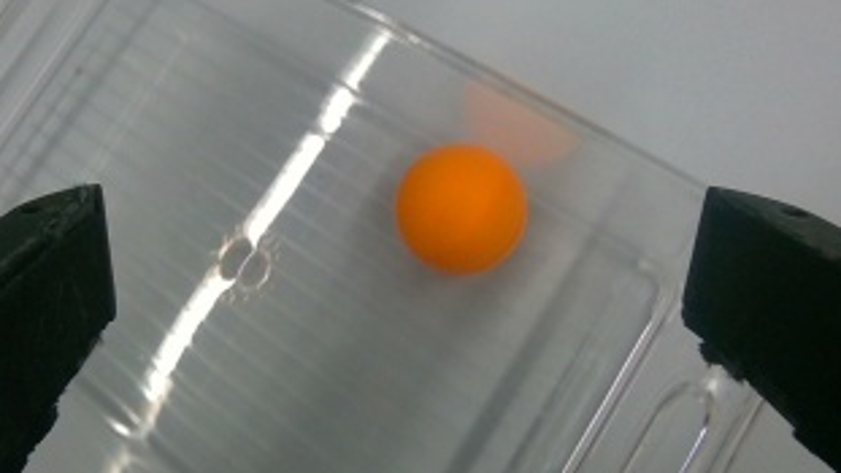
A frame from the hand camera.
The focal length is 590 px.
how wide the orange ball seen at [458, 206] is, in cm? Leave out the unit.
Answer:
4
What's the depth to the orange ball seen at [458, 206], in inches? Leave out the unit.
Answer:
7
